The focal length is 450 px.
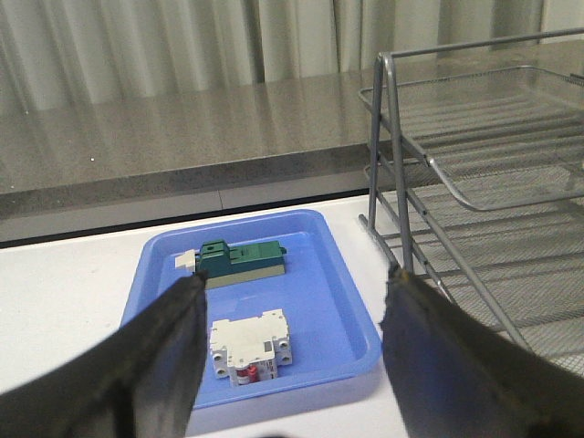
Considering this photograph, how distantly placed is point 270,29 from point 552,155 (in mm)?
883

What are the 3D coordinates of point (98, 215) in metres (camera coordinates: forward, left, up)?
(0.743, 0.321, -0.028)

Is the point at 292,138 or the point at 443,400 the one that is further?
the point at 292,138

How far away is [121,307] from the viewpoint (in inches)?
22.32

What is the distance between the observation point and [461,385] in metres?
0.08

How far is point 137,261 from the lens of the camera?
2.160 feet

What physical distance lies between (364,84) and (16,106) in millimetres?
936

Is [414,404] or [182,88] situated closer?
[414,404]

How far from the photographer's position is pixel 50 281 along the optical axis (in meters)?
0.64

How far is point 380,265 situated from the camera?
0.58 m

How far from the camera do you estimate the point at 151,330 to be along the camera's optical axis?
0.280ft

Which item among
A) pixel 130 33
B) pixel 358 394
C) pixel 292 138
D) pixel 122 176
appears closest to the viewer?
pixel 358 394

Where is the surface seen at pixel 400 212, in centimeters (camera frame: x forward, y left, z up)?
(47.2, -11.3, -1.4)

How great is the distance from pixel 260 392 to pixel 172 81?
103.6 centimetres

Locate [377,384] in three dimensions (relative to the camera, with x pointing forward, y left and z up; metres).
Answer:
(0.417, -0.078, -0.172)

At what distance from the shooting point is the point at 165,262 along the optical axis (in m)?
0.64

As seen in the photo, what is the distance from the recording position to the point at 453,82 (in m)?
0.67

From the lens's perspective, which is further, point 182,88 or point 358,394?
point 182,88

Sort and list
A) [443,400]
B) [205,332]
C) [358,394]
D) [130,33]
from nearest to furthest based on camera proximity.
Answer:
1. [443,400]
2. [205,332]
3. [358,394]
4. [130,33]

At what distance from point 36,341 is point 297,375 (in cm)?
33.1

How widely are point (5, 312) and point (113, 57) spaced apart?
0.82 metres

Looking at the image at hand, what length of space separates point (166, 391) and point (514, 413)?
6.1cm

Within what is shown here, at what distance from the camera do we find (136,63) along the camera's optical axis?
1181 mm
